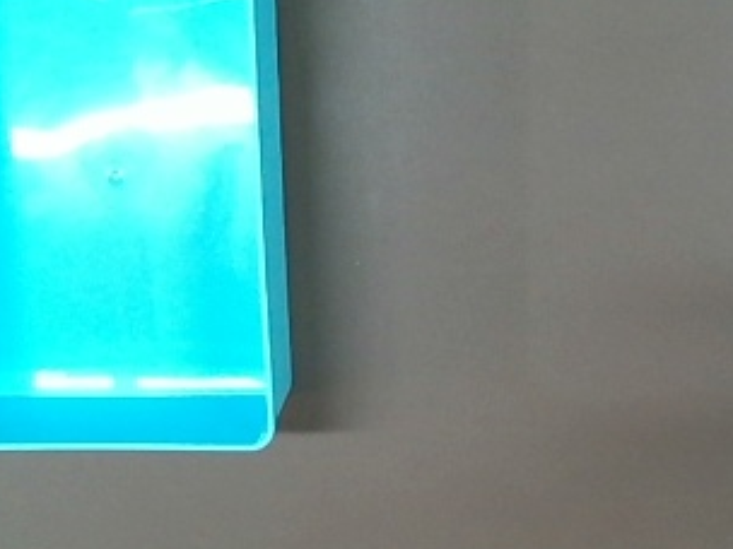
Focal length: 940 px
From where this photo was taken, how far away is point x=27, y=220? 26.1 in
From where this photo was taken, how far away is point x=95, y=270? 26.1 in
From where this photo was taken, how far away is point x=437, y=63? 24.4 in
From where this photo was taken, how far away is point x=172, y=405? 25.2 in
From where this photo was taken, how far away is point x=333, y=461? 25.7 in
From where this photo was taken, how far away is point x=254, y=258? 25.5 in
